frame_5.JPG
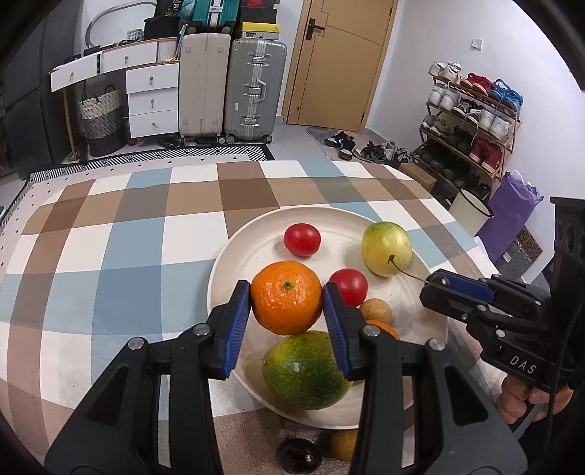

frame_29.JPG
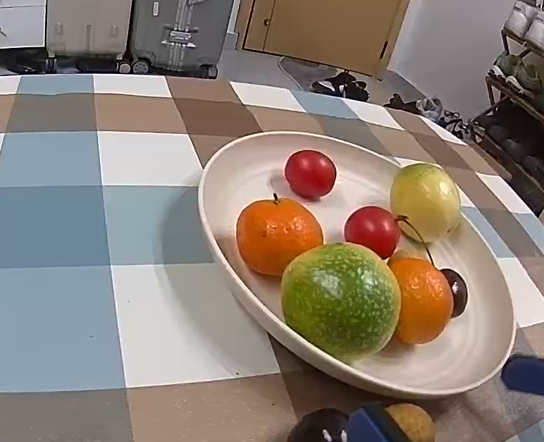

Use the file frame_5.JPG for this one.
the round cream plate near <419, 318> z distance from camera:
19.2 centimetres.
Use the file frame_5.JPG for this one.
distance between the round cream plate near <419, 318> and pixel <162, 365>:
23.0 centimetres.
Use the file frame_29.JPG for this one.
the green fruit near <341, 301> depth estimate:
18.4 centimetres.
